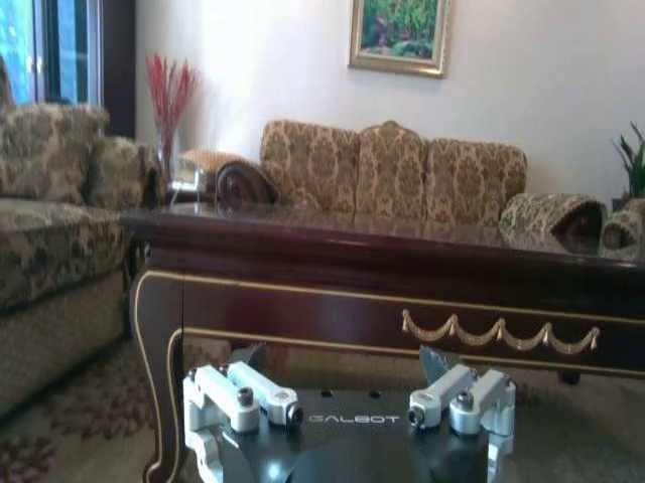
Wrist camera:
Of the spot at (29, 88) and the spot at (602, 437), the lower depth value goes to the spot at (602, 437).
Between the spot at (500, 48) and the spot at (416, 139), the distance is 99 cm.
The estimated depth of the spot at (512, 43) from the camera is 271 cm.
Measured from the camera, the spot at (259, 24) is 274 cm away.
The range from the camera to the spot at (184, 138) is 282 cm.
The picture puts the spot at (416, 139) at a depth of 253 cm.
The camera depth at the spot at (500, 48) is 271 cm.
